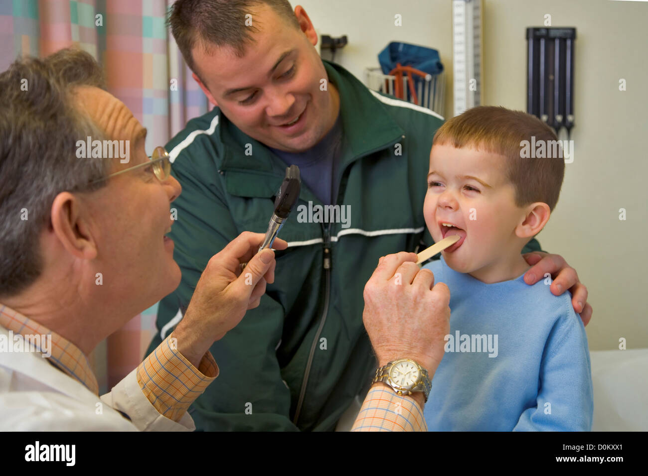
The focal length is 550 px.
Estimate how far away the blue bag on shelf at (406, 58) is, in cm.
162.5
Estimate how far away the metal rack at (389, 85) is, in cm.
172.0
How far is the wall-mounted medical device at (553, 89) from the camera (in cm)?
137.0
